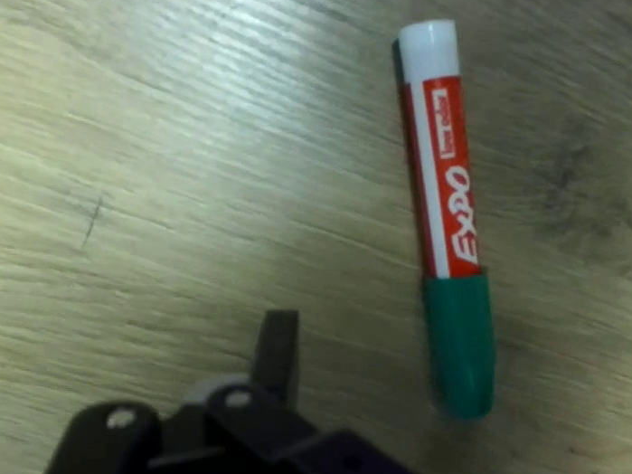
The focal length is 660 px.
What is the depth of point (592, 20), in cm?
22.8
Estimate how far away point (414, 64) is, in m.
0.209
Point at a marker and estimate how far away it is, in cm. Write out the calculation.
Pixel: (444, 178)
Edge pixels: (424, 21), (470, 419)
Size in pixels = √((470 - 424)² + (419 - 21)²) = 401 px
Real size ≈ 13.3 cm
Distance from the camera = focal length × real size / size in pixels = 660 × 13.3 / 401 = 21.9 cm
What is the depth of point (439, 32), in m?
0.207
